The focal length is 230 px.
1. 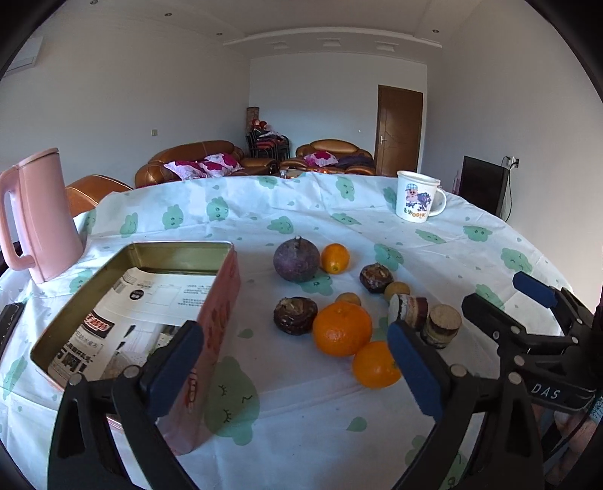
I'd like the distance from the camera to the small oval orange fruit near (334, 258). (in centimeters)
approximately 26.0cm
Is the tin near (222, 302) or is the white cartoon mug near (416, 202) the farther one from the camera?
the white cartoon mug
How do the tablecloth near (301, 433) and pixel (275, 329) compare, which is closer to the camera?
the tablecloth near (301, 433)
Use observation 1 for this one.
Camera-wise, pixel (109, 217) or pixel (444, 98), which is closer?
pixel (109, 217)
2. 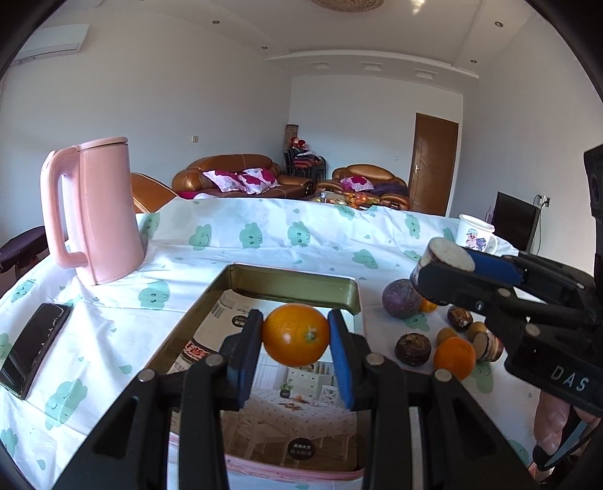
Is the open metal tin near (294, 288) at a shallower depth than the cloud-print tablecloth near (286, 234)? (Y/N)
Y
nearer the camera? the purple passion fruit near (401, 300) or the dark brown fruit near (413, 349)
the dark brown fruit
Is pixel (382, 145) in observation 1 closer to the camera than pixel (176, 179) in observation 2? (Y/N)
N
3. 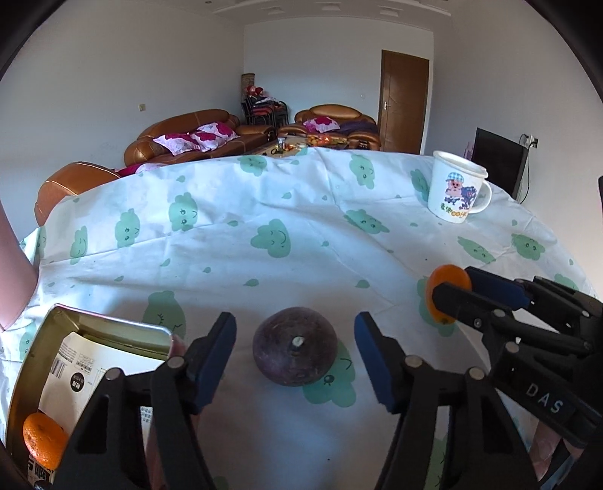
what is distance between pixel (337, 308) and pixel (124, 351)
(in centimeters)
approximately 18.2cm
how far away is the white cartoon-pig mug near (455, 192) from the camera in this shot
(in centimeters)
approximately 27.3cm
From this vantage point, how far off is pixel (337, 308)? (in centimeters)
approximately 18.5cm
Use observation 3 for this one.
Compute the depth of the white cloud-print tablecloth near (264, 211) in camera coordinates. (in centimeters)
approximately 29.8cm
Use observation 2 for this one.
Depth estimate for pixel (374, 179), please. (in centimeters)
approximately 364.4cm
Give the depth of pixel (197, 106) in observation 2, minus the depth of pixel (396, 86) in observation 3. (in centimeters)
-61.2cm
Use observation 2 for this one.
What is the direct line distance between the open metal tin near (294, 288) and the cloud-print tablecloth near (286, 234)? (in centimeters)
approximately 19.6cm
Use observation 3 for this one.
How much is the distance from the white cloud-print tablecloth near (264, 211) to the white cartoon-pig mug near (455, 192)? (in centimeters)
approximately 28.3cm
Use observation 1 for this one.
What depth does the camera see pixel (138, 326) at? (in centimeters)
approximately 18.0cm
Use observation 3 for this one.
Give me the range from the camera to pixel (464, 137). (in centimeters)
approximately 204.9cm
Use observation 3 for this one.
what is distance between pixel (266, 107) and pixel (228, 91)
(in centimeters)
approximately 79.6cm
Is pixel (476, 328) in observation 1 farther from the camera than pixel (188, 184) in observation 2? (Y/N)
N
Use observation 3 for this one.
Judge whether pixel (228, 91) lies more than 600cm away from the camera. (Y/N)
N
